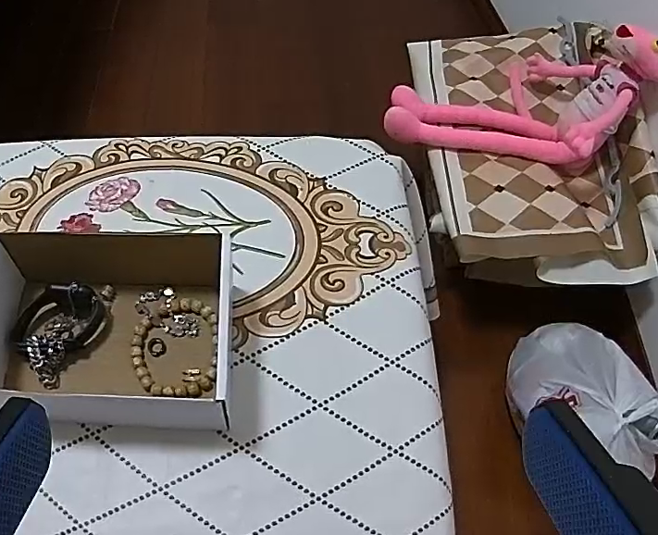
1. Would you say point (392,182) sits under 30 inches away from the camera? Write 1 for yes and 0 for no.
1
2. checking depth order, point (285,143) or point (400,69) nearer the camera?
point (285,143)
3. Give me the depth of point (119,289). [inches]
17.2 inches
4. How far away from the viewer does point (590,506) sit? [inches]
3.2 inches
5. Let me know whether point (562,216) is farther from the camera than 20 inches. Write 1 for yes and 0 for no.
1
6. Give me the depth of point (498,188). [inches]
33.3 inches
